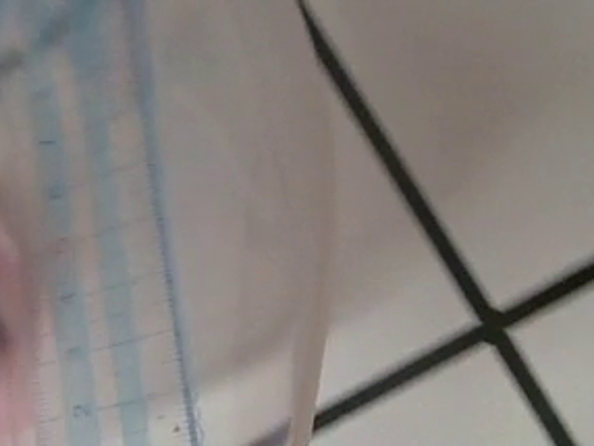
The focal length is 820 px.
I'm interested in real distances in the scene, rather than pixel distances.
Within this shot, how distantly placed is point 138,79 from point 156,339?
5.5 centimetres

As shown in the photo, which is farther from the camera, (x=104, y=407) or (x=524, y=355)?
(x=104, y=407)

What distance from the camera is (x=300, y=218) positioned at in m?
0.161

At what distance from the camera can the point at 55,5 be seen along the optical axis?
0.180m

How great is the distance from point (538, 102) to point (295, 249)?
53 millimetres

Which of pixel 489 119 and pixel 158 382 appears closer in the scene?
pixel 489 119

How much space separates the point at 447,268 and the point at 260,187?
0.040 metres

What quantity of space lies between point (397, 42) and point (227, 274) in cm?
5.7

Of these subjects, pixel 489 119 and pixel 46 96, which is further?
pixel 46 96

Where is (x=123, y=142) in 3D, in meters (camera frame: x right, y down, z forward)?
(-0.037, -0.017, 0.175)

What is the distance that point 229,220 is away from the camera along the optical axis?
16.6cm

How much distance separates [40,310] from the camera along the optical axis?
0.184 m

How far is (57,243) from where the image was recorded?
182 mm

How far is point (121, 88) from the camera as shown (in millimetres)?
174

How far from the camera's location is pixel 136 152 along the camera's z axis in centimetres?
17.4

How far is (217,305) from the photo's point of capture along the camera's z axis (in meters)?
0.168

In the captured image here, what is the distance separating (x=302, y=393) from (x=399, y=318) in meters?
0.025

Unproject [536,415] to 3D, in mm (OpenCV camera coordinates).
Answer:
(42, 34, 145)

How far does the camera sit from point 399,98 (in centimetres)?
15.3

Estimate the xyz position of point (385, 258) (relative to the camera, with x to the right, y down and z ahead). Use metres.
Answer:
(0.016, 0.007, 0.155)

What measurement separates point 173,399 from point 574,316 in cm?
8.2
